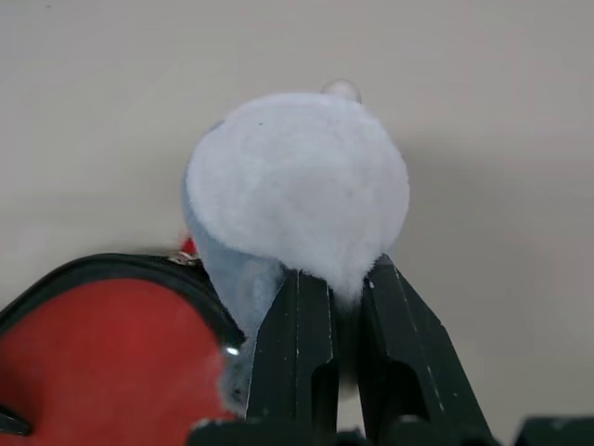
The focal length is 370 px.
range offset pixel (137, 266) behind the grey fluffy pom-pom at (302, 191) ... 0.098 meters
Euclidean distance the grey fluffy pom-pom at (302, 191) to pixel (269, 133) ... 0.018 meters
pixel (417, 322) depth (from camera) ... 0.065 meters
